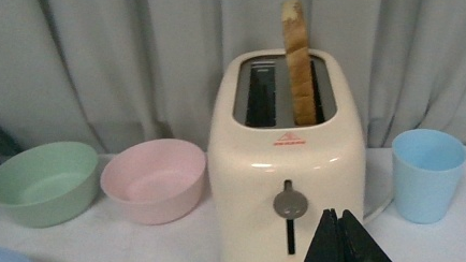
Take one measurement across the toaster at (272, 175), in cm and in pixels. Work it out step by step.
Real span: about 12.1 cm
Edges: (208, 175), (364, 175)
Span in pixels = 364 - 208 = 156 px
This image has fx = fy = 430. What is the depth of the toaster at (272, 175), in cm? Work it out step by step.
Depth = focal length * real span / span in pixels = 430 * 12.1 / 156 = 33.4 cm
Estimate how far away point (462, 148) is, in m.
0.447
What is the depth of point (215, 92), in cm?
51.6
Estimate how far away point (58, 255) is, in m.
0.446
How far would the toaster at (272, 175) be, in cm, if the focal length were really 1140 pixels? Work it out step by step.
Depth = focal length * real span / span in pixels = 1140 * 12.1 / 156 = 88.4 cm
